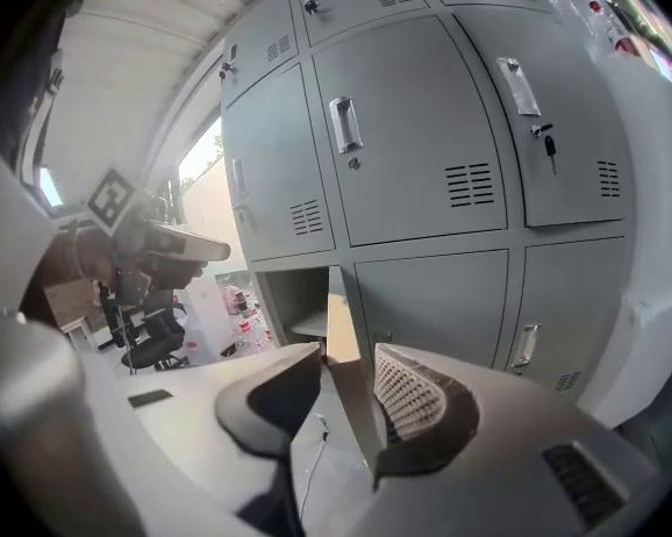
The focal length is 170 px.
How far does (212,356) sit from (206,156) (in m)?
2.173

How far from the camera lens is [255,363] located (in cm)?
7.4

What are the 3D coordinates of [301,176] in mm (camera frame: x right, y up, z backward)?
(-69, 180, -315)

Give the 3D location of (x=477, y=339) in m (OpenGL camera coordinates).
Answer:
(0.260, -0.136, -0.257)

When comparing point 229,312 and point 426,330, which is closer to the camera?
point 426,330

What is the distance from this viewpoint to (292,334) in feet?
1.799

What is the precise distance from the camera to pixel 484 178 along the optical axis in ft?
0.613

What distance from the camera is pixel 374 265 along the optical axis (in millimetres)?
307

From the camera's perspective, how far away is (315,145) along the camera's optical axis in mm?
286

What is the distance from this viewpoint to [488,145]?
0.167m

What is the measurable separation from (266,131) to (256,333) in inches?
46.01

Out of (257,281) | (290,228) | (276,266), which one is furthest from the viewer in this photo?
(257,281)

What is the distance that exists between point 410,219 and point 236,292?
5.646ft

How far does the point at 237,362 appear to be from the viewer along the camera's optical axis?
0.241ft

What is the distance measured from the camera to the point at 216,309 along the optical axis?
1390 millimetres

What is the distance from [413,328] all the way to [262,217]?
407 millimetres

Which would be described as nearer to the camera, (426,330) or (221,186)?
(426,330)
